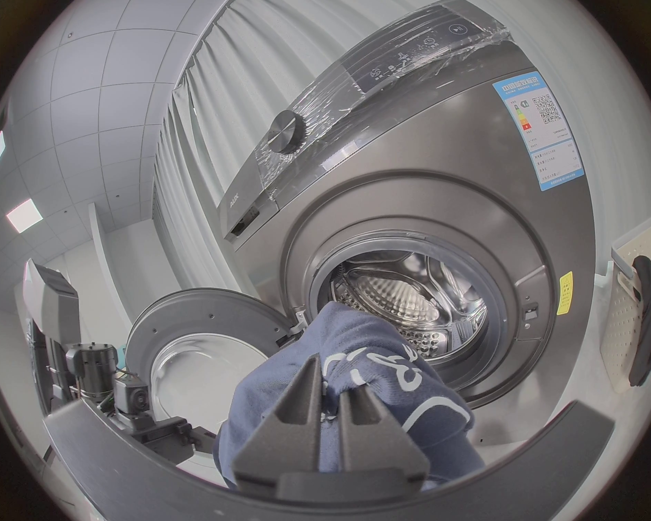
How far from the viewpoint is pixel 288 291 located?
0.372 m

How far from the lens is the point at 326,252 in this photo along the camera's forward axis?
0.277 m

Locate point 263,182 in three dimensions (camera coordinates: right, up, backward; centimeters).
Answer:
(-10.0, 12.5, -26.6)

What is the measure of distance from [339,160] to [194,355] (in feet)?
1.383

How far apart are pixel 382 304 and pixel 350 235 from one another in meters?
0.437

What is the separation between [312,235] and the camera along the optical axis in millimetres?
278

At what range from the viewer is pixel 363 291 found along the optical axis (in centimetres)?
63.6

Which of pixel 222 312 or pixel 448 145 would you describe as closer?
pixel 448 145

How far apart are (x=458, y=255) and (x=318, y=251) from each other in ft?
0.639

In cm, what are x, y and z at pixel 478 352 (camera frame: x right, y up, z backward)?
(25.3, -15.3, -21.9)

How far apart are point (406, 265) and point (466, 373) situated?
0.333 metres

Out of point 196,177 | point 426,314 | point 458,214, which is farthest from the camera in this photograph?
point 196,177

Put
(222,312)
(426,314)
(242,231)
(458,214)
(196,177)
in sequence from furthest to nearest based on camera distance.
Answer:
(196,177)
(426,314)
(242,231)
(222,312)
(458,214)

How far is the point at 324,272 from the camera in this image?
11.18 inches

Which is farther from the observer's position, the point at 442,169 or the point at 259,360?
the point at 259,360

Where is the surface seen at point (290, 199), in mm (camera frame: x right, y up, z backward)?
(-52, 92, -258)

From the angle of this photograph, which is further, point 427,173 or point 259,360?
point 259,360

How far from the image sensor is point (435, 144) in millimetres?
139

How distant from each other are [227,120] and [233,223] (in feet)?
3.806

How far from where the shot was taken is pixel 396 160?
0.166 meters

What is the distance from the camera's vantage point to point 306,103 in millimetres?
187

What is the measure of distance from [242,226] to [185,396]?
39.5 cm

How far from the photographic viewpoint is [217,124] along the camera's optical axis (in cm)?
98.6
